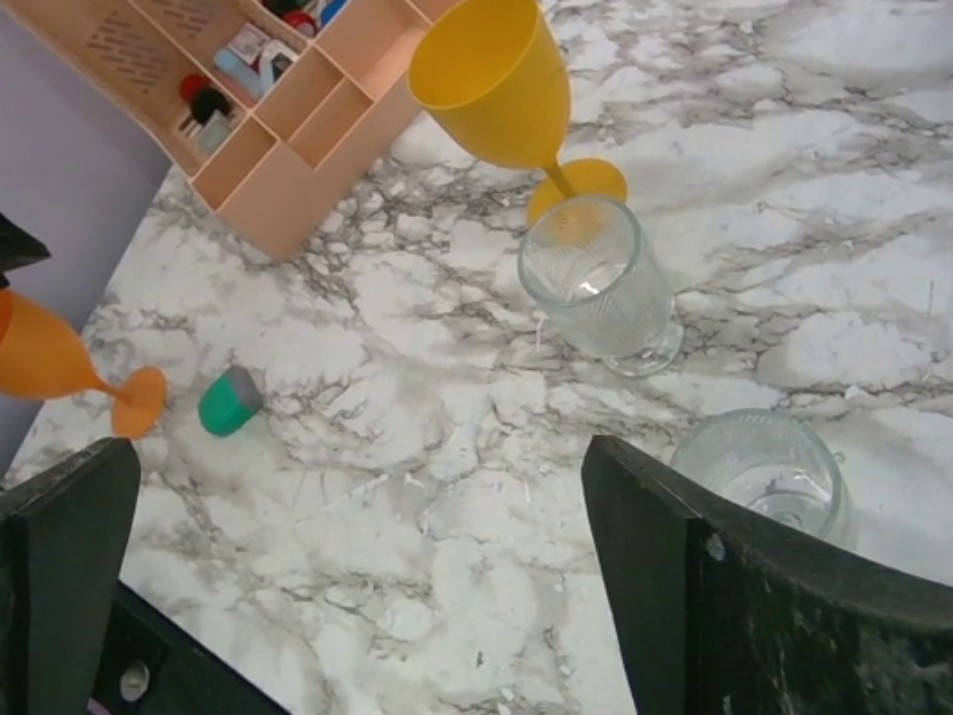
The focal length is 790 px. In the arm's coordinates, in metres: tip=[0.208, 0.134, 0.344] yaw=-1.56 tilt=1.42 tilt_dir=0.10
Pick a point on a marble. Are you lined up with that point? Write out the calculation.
Marble: at (899, 239)
Going straight down, the gripper lands at: (733, 667)
Gap right in the picture ≈ 0.136 m
Gap up in the picture ≈ 0.213 m
Picture right, in the arm's axes = (cos(yaw), sin(yaw)) = (cos(-1.56), sin(-1.56)) = (0.011, -1.000)
Picture up, in the arm's axes = (-sin(yaw), cos(yaw)) = (1.000, 0.011)
Move = gap right · picture right + gap up · picture up = 0.136 · (0.011, -1.000) + 0.213 · (1.000, 0.011) = (0.214, -0.134) m
Goal = tip + move = (0.208, 0.134) + (0.214, -0.134) = (0.422, 0.000) m
Distance to move = √(0.214² + (-0.134)²) = 0.252 m
Lined up (within 0.02 m)? 0.252 ≥ 0.02, so no
